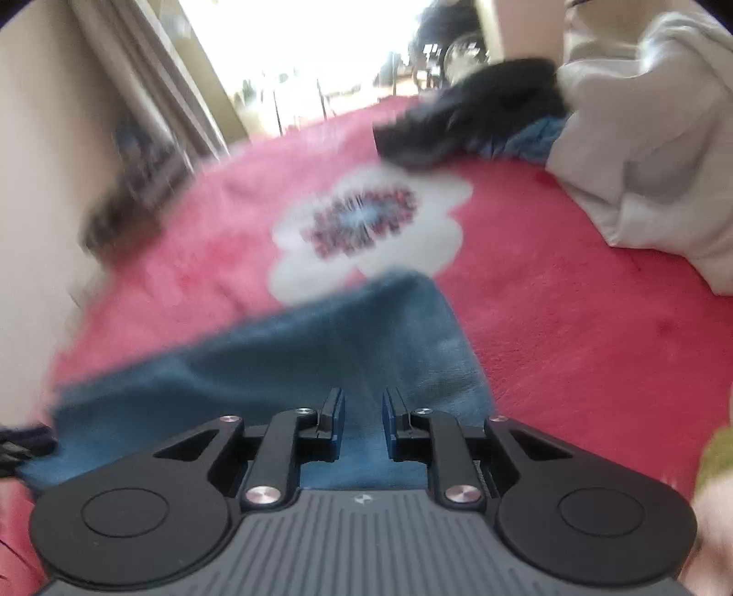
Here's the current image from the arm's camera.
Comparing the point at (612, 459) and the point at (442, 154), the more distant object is the point at (442, 154).
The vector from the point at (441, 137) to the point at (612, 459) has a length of 41 cm.
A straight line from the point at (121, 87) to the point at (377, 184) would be 158 cm long.
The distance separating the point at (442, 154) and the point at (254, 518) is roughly 44 cm.
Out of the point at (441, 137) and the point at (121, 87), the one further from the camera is the point at (121, 87).
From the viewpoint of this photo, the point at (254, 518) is 5 cm away.
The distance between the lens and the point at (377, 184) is 43 cm.
